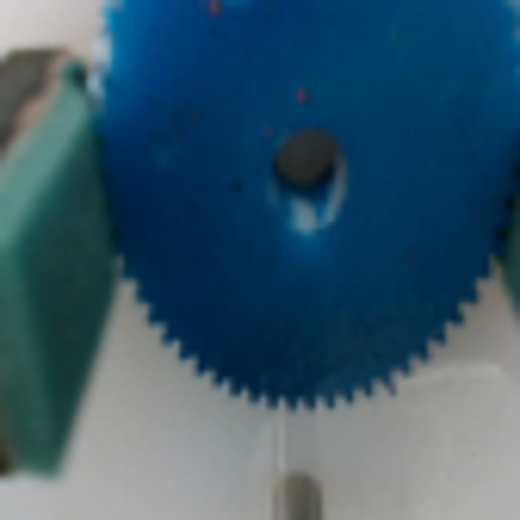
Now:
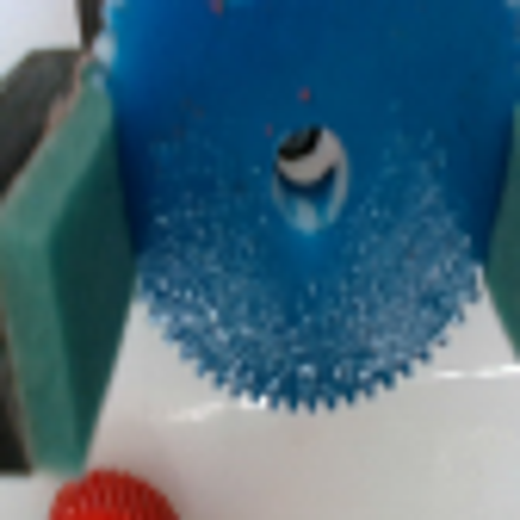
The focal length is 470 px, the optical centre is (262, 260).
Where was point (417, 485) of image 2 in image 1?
out of view
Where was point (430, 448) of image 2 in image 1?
out of view
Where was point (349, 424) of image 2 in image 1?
out of view
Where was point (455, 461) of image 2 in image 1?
out of view
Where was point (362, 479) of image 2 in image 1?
out of view
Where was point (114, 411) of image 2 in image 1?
out of view
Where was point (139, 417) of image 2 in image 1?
out of view
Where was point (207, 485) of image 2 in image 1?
out of view
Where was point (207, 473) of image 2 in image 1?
out of view
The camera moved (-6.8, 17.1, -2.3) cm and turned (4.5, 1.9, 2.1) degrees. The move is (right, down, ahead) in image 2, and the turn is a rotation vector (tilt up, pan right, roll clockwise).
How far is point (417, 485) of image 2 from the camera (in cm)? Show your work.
In image 1: out of view, so can't triangulate
Depth ≈ 36.8 cm
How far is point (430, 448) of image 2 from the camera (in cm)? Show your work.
In image 1: out of view, so can't triangulate
Depth ≈ 35.9 cm
